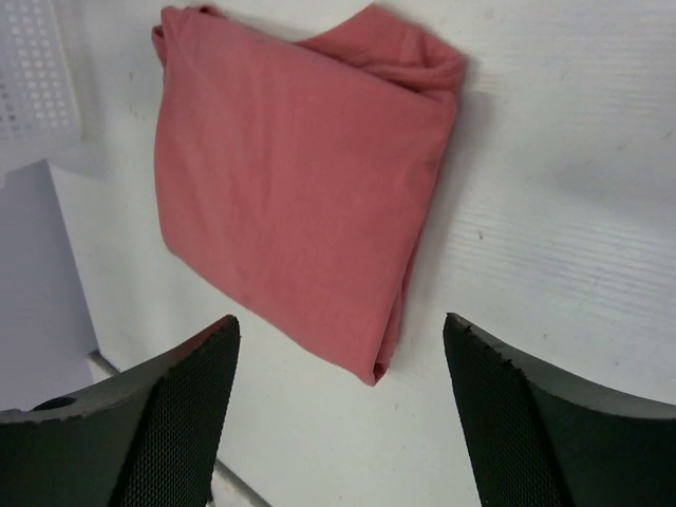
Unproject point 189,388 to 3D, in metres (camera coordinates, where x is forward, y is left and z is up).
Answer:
(0.096, 0.037, -0.030)

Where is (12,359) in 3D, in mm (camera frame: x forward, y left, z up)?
(715, 582, -173)

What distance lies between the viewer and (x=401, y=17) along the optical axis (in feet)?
0.727

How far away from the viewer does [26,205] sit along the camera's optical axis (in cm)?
66.4

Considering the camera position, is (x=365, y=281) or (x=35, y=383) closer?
(x=365, y=281)

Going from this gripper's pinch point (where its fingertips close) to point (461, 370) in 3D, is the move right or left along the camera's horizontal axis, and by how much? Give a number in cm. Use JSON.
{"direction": "right", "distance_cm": 3.6}

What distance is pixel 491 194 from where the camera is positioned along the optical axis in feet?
0.728

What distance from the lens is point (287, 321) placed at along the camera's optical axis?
0.316m

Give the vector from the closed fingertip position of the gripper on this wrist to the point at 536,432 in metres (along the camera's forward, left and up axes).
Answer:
(-0.073, -0.036, -0.014)

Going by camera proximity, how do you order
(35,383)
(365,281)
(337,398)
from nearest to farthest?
1. (365,281)
2. (337,398)
3. (35,383)

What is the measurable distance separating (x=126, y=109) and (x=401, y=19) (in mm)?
339

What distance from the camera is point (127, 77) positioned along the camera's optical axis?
0.411 meters

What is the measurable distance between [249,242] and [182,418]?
0.237m

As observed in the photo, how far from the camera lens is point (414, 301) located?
0.276 m

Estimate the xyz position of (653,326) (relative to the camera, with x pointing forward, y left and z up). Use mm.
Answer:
(195, -146, -32)

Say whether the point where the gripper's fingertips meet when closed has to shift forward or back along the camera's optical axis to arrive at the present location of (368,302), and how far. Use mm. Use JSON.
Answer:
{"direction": "forward", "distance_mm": 113}

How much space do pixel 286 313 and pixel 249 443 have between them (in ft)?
0.887

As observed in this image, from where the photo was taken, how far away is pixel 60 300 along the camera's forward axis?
2.450 feet

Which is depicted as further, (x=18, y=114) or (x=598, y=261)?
(x=18, y=114)

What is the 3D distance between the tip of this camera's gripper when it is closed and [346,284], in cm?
12.0

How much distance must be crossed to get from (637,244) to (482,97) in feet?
0.333

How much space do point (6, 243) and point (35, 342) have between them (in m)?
0.191

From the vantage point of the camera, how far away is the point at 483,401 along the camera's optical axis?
0.105 metres

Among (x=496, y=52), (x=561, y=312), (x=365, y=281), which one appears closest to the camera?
(x=496, y=52)

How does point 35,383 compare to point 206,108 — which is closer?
point 206,108

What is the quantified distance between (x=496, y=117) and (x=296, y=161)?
12.3cm

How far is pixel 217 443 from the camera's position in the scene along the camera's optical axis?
0.385ft
